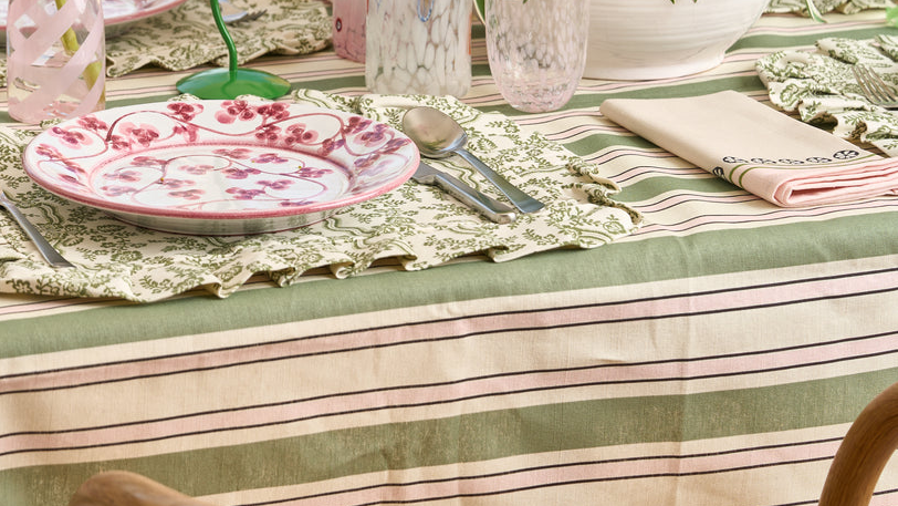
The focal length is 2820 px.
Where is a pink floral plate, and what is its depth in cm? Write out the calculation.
Location: (221, 163)
Opposite edges: (22, 163), (419, 159)
Span in the image = sqrt((419 - 22)^2 + (163 - 159)^2) = 397 px
Physical span ≈ 26.0 cm
Distance from the camera = focal length * physical span / span in the image = 2820 * 26.0 / 397 = 184.7 cm
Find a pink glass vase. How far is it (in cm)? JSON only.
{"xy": [54, 32], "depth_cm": 196.1}
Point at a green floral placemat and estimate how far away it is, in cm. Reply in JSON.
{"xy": [236, 256], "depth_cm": 171.7}
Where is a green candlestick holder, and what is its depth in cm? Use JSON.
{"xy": [232, 70], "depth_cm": 204.1}
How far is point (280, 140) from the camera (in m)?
1.89
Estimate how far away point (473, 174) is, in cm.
185.0
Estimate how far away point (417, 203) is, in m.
1.81
